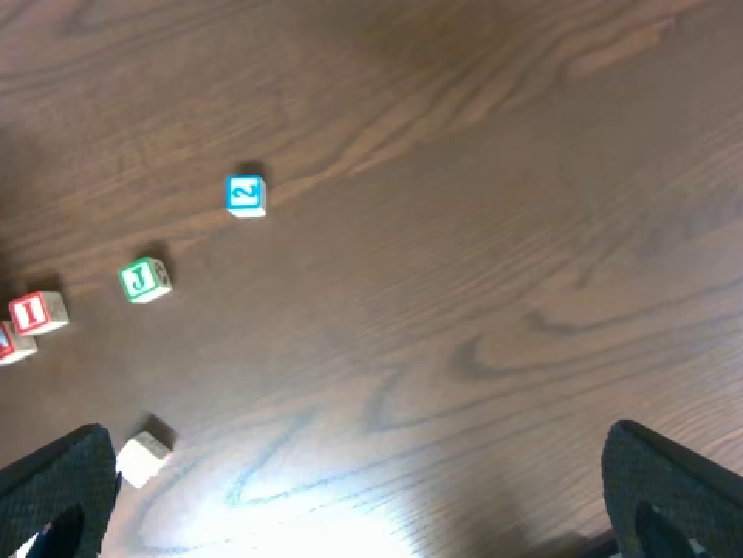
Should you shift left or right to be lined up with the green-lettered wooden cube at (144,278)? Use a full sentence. Measured against the claw, the green-lettered wooden cube at (144,278) lies left.
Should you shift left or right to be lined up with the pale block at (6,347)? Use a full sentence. Measured against the claw, the pale block at (6,347) lies left.
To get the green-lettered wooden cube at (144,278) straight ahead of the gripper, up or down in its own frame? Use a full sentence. In the gripper's frame, the vertical direction toward the green-lettered wooden cube at (144,278) is down.
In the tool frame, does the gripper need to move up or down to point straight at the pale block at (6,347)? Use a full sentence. In the end effector's frame, pointing straight at the pale block at (6,347) requires the gripper to move down.
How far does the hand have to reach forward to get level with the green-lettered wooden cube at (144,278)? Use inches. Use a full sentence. The fingertips would draw even with the green-lettered wooden cube at (144,278) after a forward move of 12.4 inches.
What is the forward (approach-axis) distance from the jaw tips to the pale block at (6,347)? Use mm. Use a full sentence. The along-axis distance from the fingertips to the pale block at (6,347) works out to 288 millimetres.
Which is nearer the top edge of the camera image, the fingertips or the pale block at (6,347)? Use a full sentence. The pale block at (6,347) is closer to the top edge than the fingertips.
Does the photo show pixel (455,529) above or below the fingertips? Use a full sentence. Pixel (455,529) appears below the fingertips in the photo.
